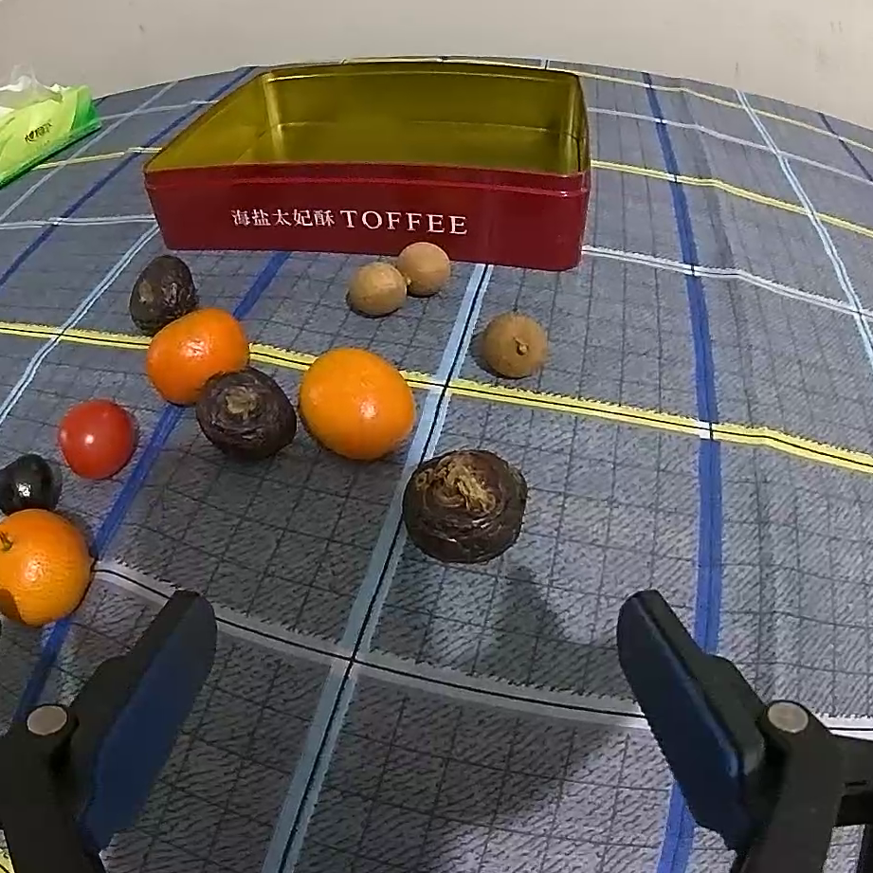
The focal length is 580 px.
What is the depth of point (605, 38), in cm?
55.7
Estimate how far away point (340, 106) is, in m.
0.377
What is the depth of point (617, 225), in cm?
29.6
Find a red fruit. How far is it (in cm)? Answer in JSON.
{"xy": [97, 432], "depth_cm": 19.4}
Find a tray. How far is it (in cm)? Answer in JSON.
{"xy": [344, 167], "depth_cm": 24.7}
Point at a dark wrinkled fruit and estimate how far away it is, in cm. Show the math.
Location: (465, 500)
Edges: (402, 506), (524, 506)
Size in pixels = 524 − 402 = 122 px
Real size ≈ 3.7 cm
Distance = focal length × real size ÷ size in pixels = 580 × 3.7 ÷ 122 = 17.6 cm
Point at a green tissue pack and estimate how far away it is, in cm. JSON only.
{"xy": [33, 119], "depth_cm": 41.8}
